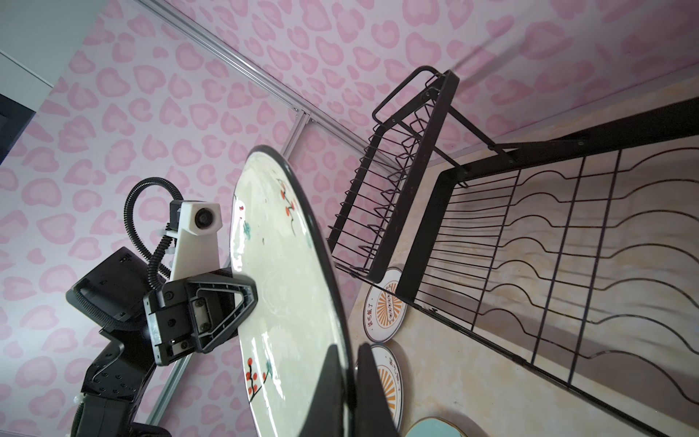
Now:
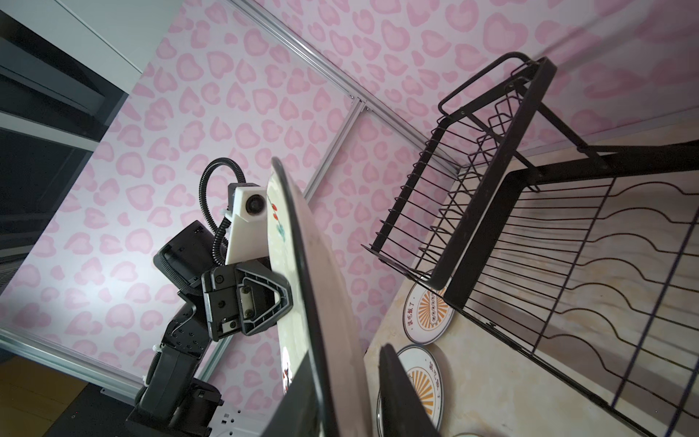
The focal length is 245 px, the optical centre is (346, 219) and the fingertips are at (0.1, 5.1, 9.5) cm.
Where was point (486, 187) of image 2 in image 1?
[410, 184]
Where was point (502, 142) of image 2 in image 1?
[421, 144]
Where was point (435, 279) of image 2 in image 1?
[373, 272]
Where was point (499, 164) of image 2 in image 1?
[420, 163]
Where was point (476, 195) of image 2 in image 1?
[402, 192]
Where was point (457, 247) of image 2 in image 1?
[390, 240]
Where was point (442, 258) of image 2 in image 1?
[378, 252]
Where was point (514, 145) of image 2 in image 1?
[432, 146]
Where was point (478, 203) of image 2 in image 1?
[405, 198]
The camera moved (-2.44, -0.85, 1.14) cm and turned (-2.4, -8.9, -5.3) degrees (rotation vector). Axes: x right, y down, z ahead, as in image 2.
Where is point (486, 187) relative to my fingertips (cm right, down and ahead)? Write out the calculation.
Match in image 1: (410, 184)
Lens distortion: small
Without the rotation = (410, 184) rotated by (2.4, 8.9, 5.3) degrees = (457, 179)
Parallax in x = 457 - 486 = -29 px
Pixels from centre = 457 - 346 = 111 px
Depth = (focal length * move right - pixels from centre * move ahead) / parallax = (245 * (-2.44) - 111 * 1.14) / (-29) = (-597.8 - 126.54) / (-29) = -724.34 / (-29) = 25.0 cm
Right of the camera: about 14.3 cm
Down from the camera: about -3.1 cm
From the fingertips = (right, down, depth) - fingertips = (14.3, -3.1, 25.0) - (0.1, 5.1, 9.5) = (14.2, -8.2, 15.5) cm
Would the fingertips close on that exact spot? no
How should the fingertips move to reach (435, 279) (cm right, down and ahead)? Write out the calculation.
Match in image 1: (373, 272)
Lens distortion: small
Without the rotation = (373, 272) rotated by (2.4, 8.9, 5.3) degrees = (407, 267)
Parallax in x = 407 - 435 = -28 px
Pixels from centre = 407 - 346 = 61 px
Depth = (focal length * move right - pixels from centre * move ahead) / parallax = (245 * (-2.44) - 61 * 1.14) / (-28) = (-597.8 - 69.54) / (-28) = -667.34 / (-28) = 23.8 cm
Right of the camera: about 8.7 cm
Down from the camera: about 5.4 cm
From the fingertips = (right, down, depth) - fingertips = (8.7, 5.4, 23.8) - (0.1, 5.1, 9.5) = (8.6, 0.3, 14.3) cm
Would the fingertips close on that exact spot? no
